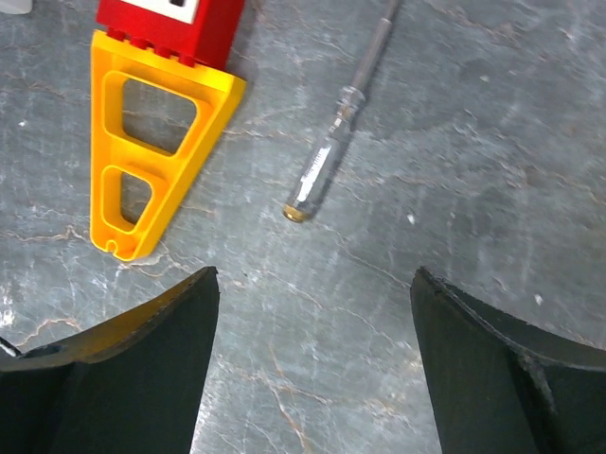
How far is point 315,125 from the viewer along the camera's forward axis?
220 millimetres

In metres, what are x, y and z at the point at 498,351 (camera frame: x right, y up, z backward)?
(0.037, -0.024, -0.076)

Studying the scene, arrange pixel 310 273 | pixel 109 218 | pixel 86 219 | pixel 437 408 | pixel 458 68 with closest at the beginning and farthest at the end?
pixel 437 408
pixel 458 68
pixel 310 273
pixel 109 218
pixel 86 219

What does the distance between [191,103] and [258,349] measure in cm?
15.1

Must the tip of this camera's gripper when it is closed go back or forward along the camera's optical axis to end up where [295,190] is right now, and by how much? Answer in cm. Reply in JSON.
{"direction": "forward", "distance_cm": 7.3}

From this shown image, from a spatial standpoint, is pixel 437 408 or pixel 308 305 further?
pixel 308 305

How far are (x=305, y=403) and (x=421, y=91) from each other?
185 millimetres

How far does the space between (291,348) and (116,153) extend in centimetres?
15.6

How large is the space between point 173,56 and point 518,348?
0.214 meters

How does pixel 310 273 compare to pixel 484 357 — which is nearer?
pixel 484 357

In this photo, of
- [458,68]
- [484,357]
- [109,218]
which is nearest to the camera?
[484,357]

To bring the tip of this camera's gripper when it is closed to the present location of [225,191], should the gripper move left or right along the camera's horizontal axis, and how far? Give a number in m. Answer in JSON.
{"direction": "left", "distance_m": 0.049}

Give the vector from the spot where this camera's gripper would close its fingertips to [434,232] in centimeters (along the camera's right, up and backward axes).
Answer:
(6.3, 1.5, -5.7)

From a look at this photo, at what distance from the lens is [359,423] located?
0.759 ft

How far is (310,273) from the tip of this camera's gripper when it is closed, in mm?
82

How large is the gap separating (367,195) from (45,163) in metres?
0.222

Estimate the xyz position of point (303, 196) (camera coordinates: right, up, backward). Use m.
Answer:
(0.001, 0.016, -0.221)

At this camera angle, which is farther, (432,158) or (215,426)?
(215,426)

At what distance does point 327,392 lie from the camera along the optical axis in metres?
0.236

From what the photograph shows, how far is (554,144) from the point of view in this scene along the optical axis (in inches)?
7.23

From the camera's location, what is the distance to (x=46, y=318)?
0.990ft

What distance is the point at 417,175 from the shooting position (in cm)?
20.6

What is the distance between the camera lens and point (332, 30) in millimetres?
211

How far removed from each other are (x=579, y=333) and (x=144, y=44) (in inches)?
10.44

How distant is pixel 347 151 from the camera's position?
216 millimetres

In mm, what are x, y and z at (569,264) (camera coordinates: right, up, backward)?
(126, -18, -187)

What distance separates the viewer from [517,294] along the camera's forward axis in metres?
0.196
